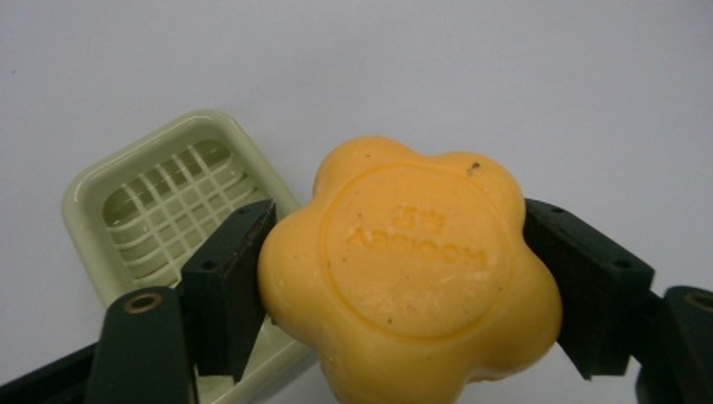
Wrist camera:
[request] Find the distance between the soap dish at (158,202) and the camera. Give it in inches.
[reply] 6.8
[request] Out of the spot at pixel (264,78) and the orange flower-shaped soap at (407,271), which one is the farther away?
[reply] spot at pixel (264,78)
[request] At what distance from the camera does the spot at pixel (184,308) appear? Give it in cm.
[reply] 6.5
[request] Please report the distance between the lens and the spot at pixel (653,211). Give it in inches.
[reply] 7.7
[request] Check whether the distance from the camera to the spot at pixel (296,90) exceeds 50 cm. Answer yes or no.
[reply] no
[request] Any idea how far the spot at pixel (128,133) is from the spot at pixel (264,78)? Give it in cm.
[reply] 8.4
